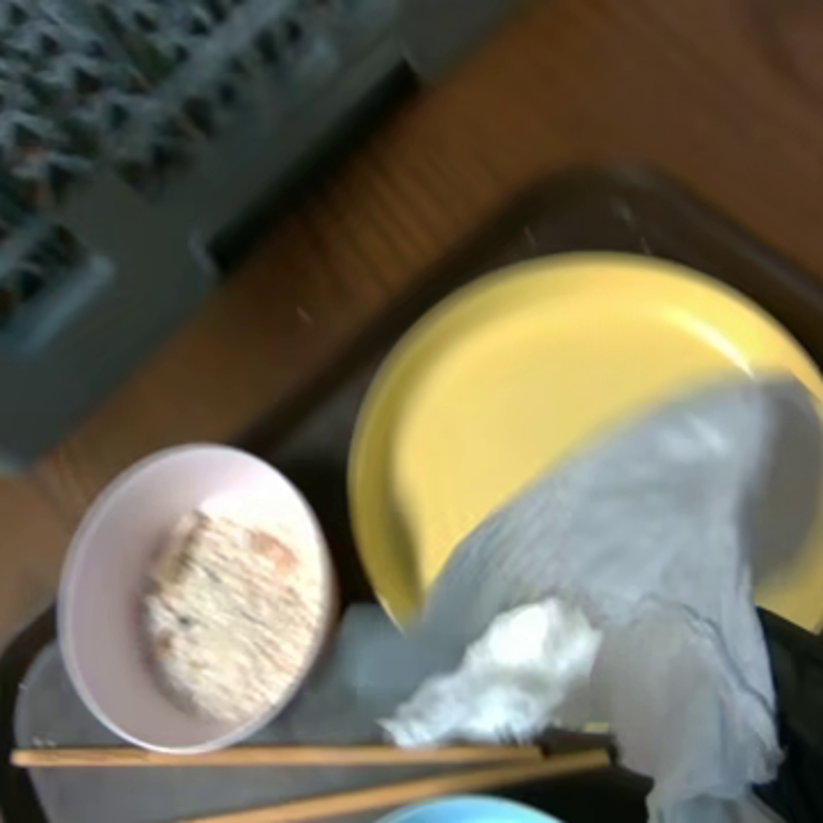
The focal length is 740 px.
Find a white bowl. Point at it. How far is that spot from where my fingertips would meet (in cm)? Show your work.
Where the fingertips would meet: at (343, 680), depth ≈ 9.5 cm
White bowl: at (186, 476), depth ≈ 32.5 cm
Forward = object depth - fingertip depth = 32.5 - 9.5 = 23.0 cm
Right of the fingertips ≈ -6.9 cm
Down from the fingertips ≈ -0.5 cm
Total distance = √(forward² + right² + down²) = √(23.0² + (-6.9)² + (-0.5)²) = 24.0 cm
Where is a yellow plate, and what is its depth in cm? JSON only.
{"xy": [584, 334], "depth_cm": 31.7}
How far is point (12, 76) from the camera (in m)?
0.499
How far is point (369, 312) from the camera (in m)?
0.367
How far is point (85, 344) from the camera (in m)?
0.374
